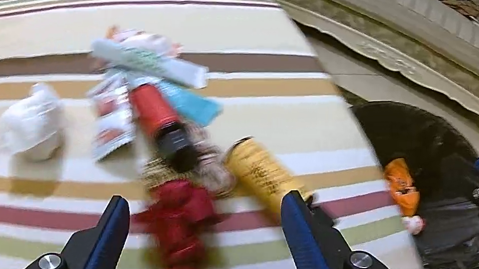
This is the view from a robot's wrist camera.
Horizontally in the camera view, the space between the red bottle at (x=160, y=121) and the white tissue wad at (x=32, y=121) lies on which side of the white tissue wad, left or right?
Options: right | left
right
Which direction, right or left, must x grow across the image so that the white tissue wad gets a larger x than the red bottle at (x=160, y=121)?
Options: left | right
left
